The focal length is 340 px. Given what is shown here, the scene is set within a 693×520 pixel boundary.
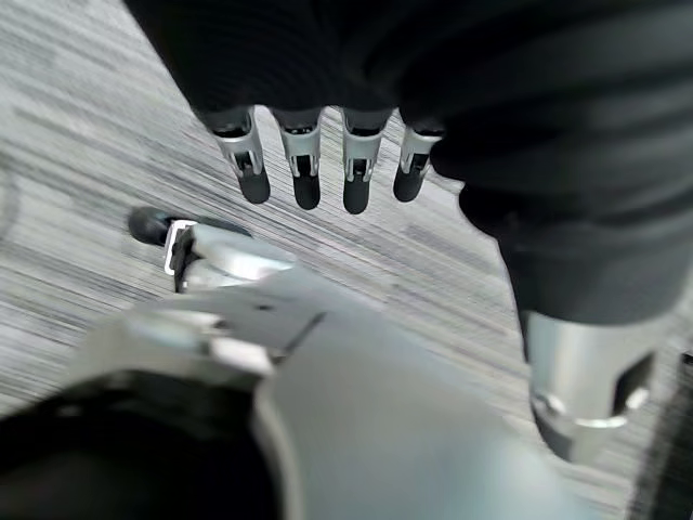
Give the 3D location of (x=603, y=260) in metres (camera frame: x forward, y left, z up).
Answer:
(0.062, -0.045, 0.003)

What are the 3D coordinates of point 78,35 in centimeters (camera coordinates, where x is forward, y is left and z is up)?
(50.0, 41.1, 36.4)

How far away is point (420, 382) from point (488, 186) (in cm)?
8.1

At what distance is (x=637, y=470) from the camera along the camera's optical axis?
88.3cm

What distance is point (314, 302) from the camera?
217 millimetres

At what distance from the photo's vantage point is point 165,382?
0.097m

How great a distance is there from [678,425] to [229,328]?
51.62 inches

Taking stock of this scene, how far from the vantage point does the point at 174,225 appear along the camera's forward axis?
0.531m

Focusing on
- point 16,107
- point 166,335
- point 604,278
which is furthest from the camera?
point 16,107

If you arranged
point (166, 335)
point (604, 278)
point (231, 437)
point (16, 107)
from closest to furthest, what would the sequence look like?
point (604, 278)
point (231, 437)
point (166, 335)
point (16, 107)

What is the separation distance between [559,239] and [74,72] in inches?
27.63

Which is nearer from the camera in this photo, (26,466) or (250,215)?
(26,466)

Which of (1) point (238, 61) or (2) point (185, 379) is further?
(2) point (185, 379)

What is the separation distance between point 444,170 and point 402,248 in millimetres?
590

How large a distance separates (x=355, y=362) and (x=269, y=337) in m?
0.035

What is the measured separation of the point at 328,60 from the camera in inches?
2.54

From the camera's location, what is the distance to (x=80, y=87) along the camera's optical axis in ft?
1.657

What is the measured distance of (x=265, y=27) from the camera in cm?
6.1

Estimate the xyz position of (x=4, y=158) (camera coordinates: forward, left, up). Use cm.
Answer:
(48.1, 50.1, 17.3)

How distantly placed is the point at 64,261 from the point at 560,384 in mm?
642

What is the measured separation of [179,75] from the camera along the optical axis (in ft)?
0.251

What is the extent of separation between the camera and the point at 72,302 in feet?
1.663

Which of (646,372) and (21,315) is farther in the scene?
(21,315)
